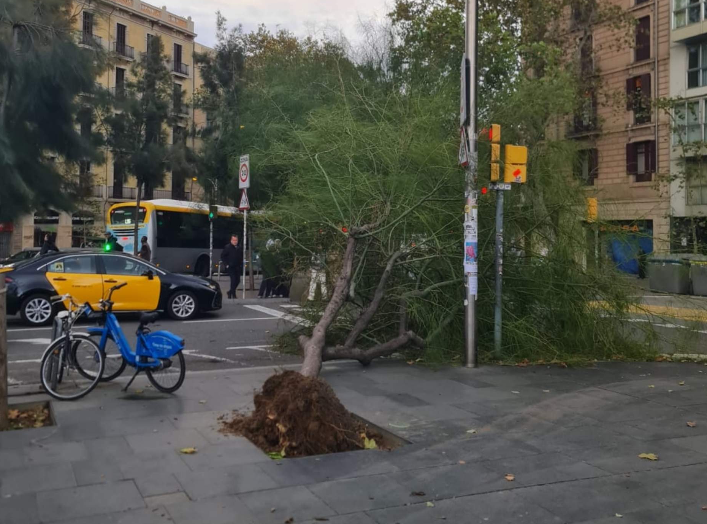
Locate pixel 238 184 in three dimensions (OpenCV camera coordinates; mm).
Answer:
(-3304, -2219, 20797)

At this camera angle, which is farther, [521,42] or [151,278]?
[521,42]

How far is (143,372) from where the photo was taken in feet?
26.5

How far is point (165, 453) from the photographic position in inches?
220

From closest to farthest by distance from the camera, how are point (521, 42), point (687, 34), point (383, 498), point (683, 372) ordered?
point (383, 498)
point (683, 372)
point (521, 42)
point (687, 34)

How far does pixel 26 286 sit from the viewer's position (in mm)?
13480

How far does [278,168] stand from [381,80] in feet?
17.5

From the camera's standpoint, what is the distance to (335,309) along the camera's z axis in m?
8.74

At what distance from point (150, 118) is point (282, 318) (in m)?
19.0

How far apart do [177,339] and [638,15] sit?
36.6 m

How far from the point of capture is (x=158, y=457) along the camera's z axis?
5447 millimetres

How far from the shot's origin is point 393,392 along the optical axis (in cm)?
790

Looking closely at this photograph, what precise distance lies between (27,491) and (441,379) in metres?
5.10

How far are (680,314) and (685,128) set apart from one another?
26.4 meters

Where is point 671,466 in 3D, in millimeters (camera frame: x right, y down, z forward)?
(2364, 1524, 5371)

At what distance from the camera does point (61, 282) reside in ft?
45.2

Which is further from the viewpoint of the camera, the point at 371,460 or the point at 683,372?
the point at 683,372

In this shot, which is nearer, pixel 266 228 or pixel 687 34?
pixel 266 228

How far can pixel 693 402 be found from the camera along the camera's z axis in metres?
7.57

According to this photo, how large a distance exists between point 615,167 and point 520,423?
3427 centimetres

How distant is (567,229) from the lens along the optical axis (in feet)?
34.4

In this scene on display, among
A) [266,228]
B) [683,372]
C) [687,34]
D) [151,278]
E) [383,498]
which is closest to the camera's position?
[383,498]

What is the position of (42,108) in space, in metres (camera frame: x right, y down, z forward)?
(-2.79, -1.37, 6.48)
